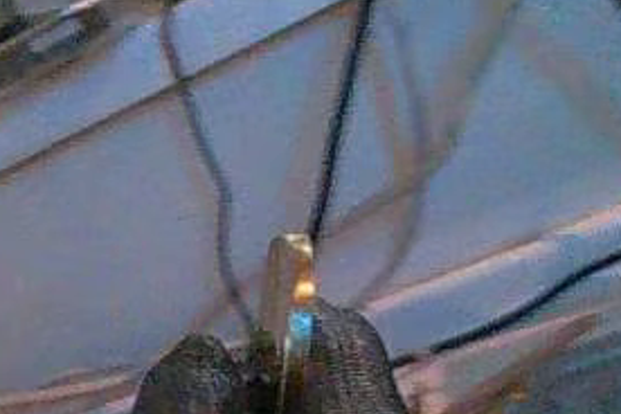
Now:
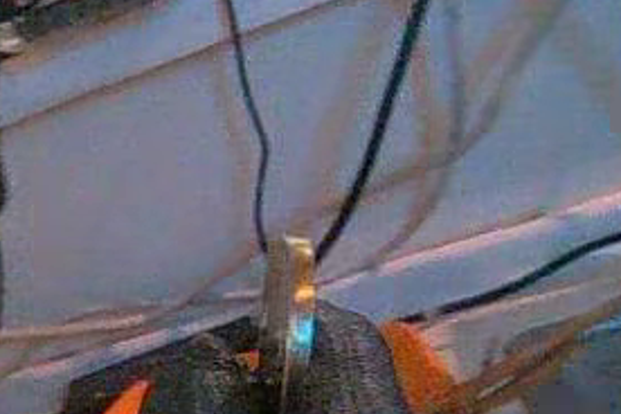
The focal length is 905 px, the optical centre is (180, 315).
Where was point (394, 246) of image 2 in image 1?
[371, 286]
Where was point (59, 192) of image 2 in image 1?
[26, 254]
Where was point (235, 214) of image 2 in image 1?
[204, 264]
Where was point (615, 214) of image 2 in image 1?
[612, 232]
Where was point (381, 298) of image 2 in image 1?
hidden
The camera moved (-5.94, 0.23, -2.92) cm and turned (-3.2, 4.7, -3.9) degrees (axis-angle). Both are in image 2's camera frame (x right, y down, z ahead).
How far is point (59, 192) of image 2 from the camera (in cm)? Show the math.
In image 1: (26, 254)
Lens distortion: small
Without the rotation = (26, 254) rotated by (3.2, -4.7, 3.9) degrees = (-46, 188)
Parallax in x = -46 − 59 = -105 px
Pixels from centre = -46 − 180 = -226 px
Depth = (focal length × move right − pixels from centre × move ahead) / parallax = (905 × (-5.94) − (-226) × (-2.92)) / (-105) = (-5375.7 − 659.92) / (-105) = -6035.62 / (-105) = 57.5 cm
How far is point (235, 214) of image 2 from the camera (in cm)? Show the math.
In image 1: (204, 264)
Lens distortion: small
Without the rotation = (204, 264) rotated by (3.2, -4.7, 3.9) degrees = (135, 212)
Parallax in x = 135 − 235 = -100 px
Pixels from centre = 135 − 180 = -45 px
Depth = (focal length × move right − pixels from centre × move ahead) / parallax = (905 × (-5.94) − (-45) × (-2.92)) / (-100) = (-5375.7 − 131.4) / (-100) = -5507.1 / (-100) = 55.1 cm
